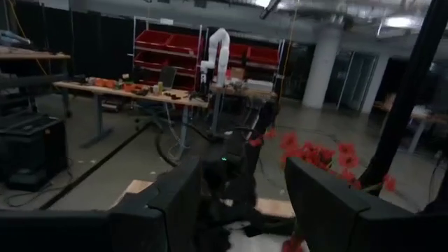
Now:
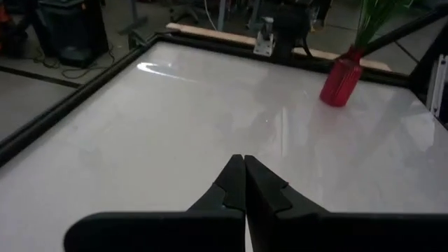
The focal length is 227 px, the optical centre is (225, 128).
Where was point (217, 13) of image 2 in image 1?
[180, 122]
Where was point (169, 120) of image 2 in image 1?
out of view
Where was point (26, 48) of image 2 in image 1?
out of view
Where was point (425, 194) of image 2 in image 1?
out of view
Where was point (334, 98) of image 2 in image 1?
out of view
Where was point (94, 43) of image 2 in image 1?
[52, 163]
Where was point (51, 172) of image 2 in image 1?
out of view
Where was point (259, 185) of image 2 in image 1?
on the gripper
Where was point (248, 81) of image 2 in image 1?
out of view
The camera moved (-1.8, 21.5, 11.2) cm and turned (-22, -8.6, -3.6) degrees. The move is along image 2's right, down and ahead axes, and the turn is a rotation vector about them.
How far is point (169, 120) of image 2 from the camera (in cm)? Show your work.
Match in image 1: out of view, so can't triangulate
Depth by eye ≈ 41.0 cm
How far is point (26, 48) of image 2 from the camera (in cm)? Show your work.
Match in image 1: out of view, so can't triangulate
Depth by eye ≈ 231.0 cm
